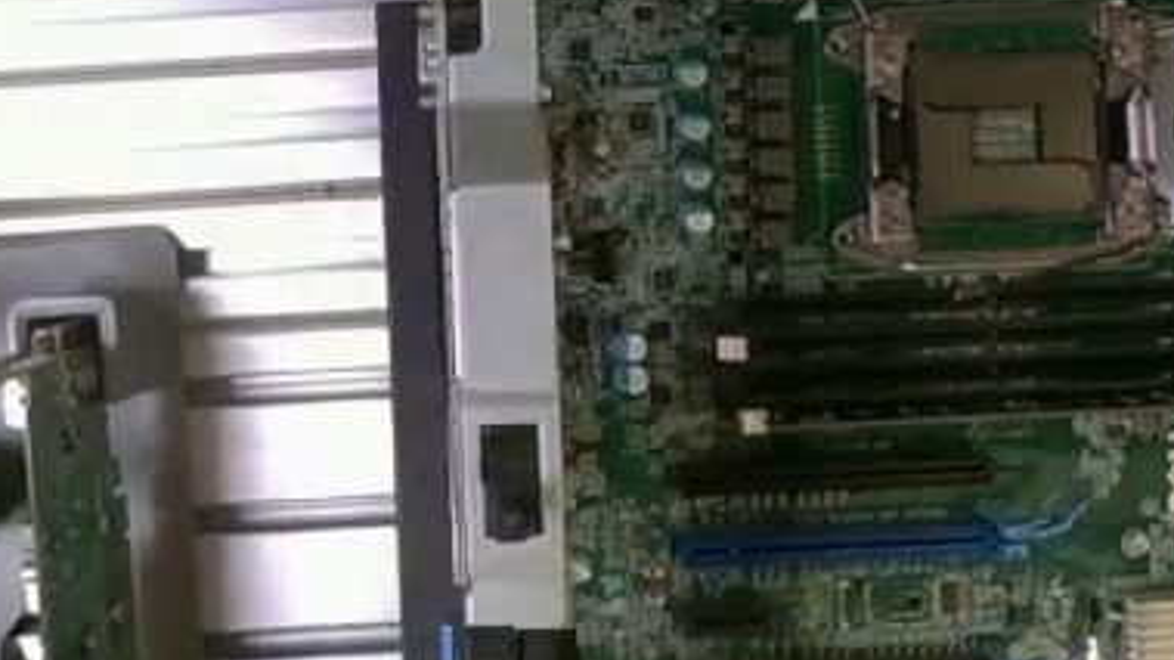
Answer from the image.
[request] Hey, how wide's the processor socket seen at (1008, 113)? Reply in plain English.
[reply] The processor socket seen at (1008, 113) measures 7.9 centimetres across.
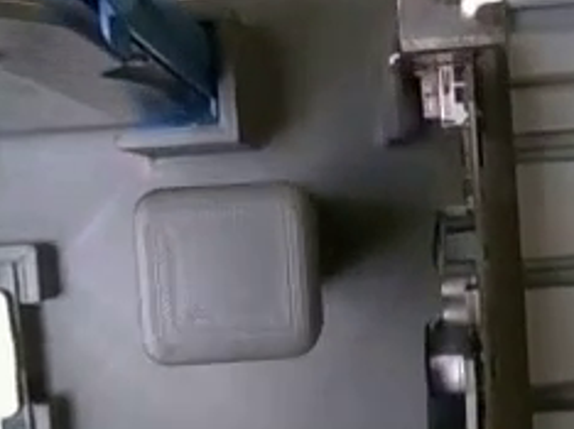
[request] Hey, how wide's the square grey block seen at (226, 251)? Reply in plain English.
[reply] The square grey block seen at (226, 251) measures 2.9 centimetres across.
